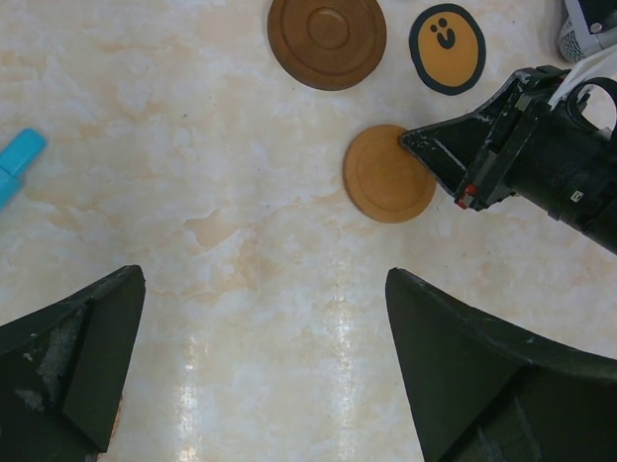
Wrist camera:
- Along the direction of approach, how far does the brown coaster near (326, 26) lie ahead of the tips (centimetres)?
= 30.2
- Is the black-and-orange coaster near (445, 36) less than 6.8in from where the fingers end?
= No
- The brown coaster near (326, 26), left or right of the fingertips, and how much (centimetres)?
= right by 5.7
